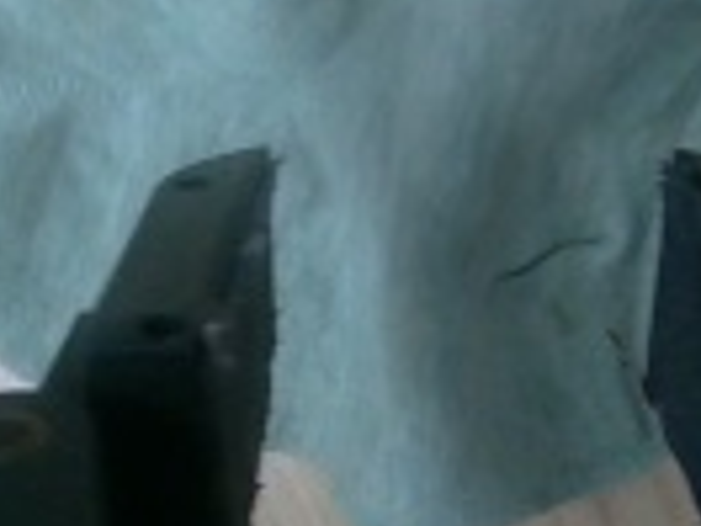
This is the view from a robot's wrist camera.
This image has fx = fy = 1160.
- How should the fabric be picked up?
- Pinch a fold of it gently between the jaws and lift slowly so it doesn't snag.
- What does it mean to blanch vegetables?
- Boil briefly, then chill in ice water.
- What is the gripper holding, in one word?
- Nothing.
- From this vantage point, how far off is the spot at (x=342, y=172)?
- 15.0 cm
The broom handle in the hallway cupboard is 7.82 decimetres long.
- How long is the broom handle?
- The broom handle is 7.82 decimetres long.
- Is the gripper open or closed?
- The gripper is open, with a wide gap between its jaws.
